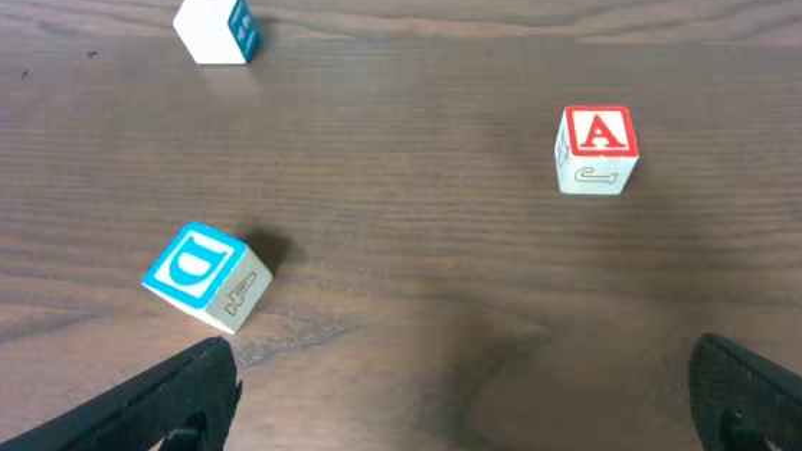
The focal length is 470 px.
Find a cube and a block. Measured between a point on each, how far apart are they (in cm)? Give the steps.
Cube: at (215, 23), depth ≈ 25.3 cm
Block: at (208, 275), depth ≈ 17.3 cm
Offset across the image ≈ 13.1 cm
Depth offset = 25.3 − 17.3 = 8.0 cm
Straight-line distance = √(offset across the image² + depth offset²) = √(13.1² + 8.0²) = 15.3 cm
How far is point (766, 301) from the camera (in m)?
0.196
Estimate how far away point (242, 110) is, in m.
0.258
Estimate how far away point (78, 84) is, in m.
0.271
